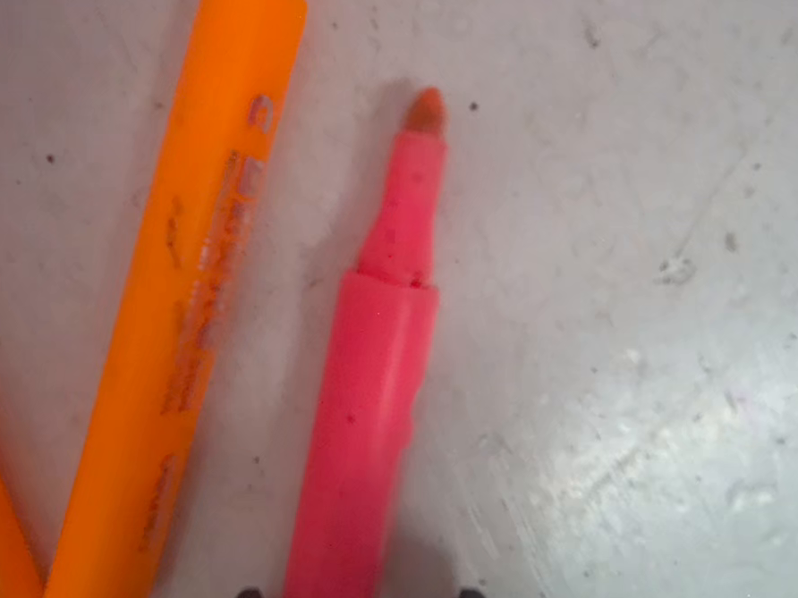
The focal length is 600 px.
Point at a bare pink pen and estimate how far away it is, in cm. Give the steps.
Position in the image: (376, 394)
Opposite edges: (308, 454), (401, 472)
Apparent span = sqrt((401 - 308)^2 + (472 - 454)^2) = 95 px
True span ≈ 1.4 cm
Depth = focal length * true span / apparent span = 600 * 1.4 / 95 = 8.8 cm
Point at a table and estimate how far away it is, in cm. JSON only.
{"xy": [796, 229], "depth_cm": 9.1}
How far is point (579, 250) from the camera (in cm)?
9.3
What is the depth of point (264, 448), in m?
0.099
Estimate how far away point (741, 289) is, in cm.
9.2
